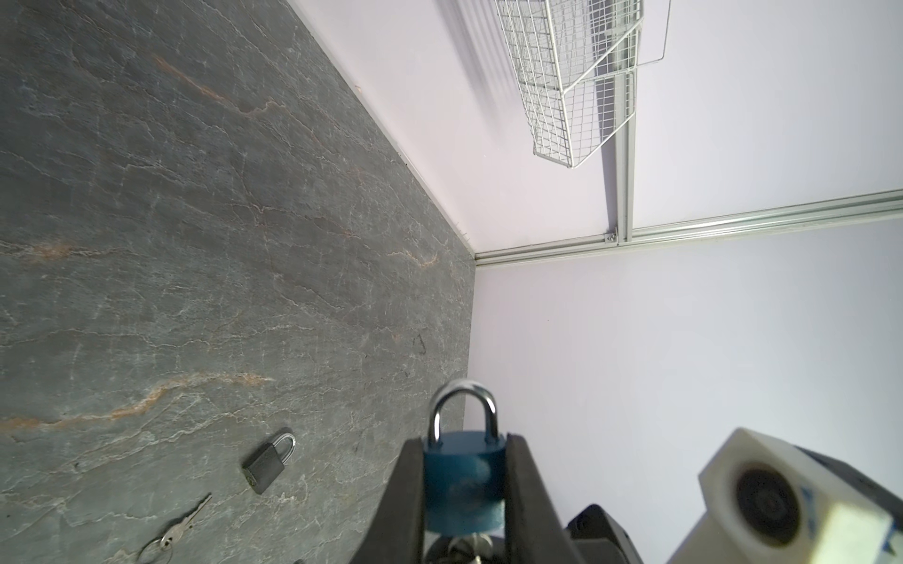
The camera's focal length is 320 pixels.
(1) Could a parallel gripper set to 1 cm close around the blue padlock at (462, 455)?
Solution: No
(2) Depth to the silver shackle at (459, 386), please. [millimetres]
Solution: 91 mm
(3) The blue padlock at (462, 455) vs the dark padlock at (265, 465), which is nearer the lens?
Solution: The blue padlock
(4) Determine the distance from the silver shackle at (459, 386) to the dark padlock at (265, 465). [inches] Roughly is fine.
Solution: 13 in
